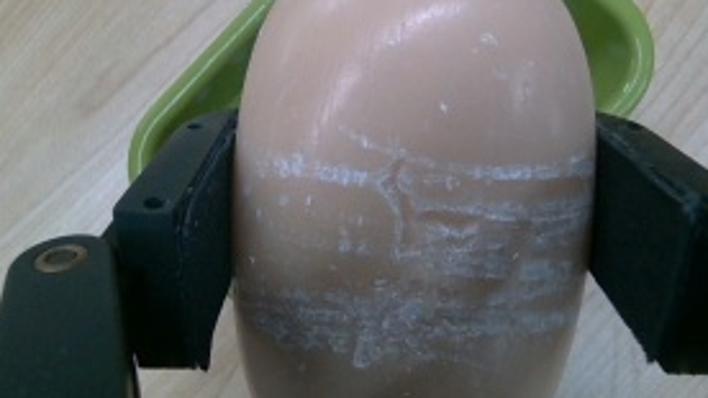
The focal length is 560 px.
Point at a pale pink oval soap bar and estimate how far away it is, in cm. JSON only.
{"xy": [414, 145], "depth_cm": 6.8}
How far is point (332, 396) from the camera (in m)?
0.07
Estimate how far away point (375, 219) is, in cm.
6.9
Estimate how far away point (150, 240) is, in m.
0.07
